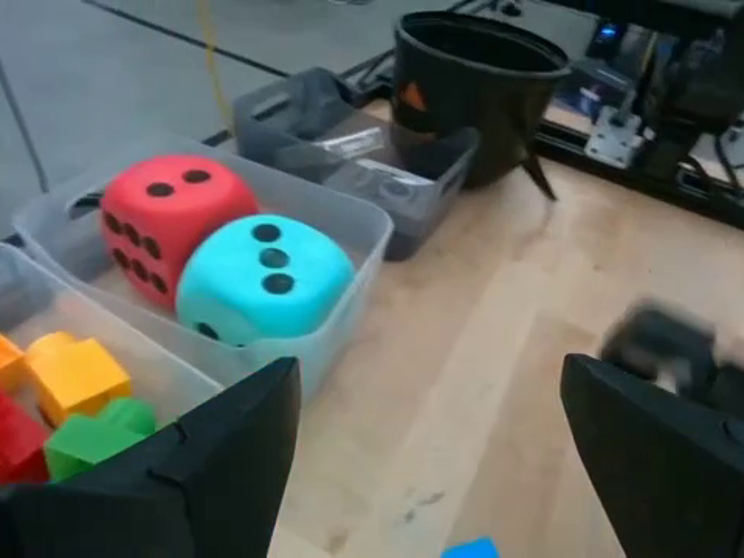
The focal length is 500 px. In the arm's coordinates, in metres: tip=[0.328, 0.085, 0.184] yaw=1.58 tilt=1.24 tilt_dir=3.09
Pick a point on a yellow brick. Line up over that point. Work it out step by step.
Yellow brick: at (84, 380)
Going straight down, the gripper lands: below the picture
Gap right in the picture ≈ -0.133 m
Gap up in the picture ≈ 0.084 m
Picture right, in the arm's axes = (cos(yaw), sin(yaw)) = (cos(1.58), sin(1.58)) = (-0.009, 1.000)
Picture up, in the arm's axes = (-sin(yaw), cos(yaw)) = (-1.000, -0.009)
Move = gap right × picture right + gap up × picture up = -0.133 × (-0.009, 1.000) + 0.084 × (-1.000, -0.009) = (-0.083, -0.134) m
New position = tip + move = (0.328, 0.085) + (-0.083, -0.134) = (0.245, -0.049) m
Length of the move = √((-0.083)² + (-0.134)²) = 0.158 m
Lined up already (within 0.02 m)? 0.158 ≥ 0.02, so no
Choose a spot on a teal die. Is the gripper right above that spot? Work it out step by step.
Teal die: at (270, 272)
Going straight down, the gripper lands: below the picture
Gap right in the picture ≈ -0.057 m
Gap up in the picture ≈ 0.147 m
Picture right, in the arm's axes = (cos(yaw), sin(yaw)) = (cos(1.58), sin(1.58)) = (-0.009, 1.000)
Picture up, in the arm's axes = (-sin(yaw), cos(yaw)) = (-1.000, -0.009)
Move = gap right × picture right + gap up × picture up = -0.057 × (-0.009, 1.000) + 0.147 × (-1.000, -0.009) = (-0.146, -0.058) m
New position = tip + move = (0.328, 0.085) + (-0.146, -0.058) = (0.182, 0.027) m
Length of the move = √((-0.146)² + (-0.058)²) = 0.157 m
Lined up (within 0.02 m)? 0.157 ≥ 0.02, so no
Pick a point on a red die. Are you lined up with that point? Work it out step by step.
Red die: at (177, 196)
Going straight down, the gripper lands: below the picture
Gap right in the picture ≈ -0.125 m
Gap up in the picture ≈ 0.206 m
Picture right, in the arm's axes = (cos(yaw), sin(yaw)) = (cos(1.58), sin(1.58)) = (-0.009, 1.000)
Picture up, in the arm's axes = (-sin(yaw), cos(yaw)) = (-1.000, -0.009)
Move = gap right × picture right + gap up × picture up = -0.125 × (-0.009, 1.000) + 0.206 × (-1.000, -0.009) = (-0.205, -0.127) m
New position = tip + move = (0.328, 0.085) + (-0.205, -0.127) = (0.123, -0.042) m
Length of the move = √((-0.205)² + (-0.127)²) = 0.241 m
Lined up (within 0.02 m)? 0.241 ≥ 0.02, so no
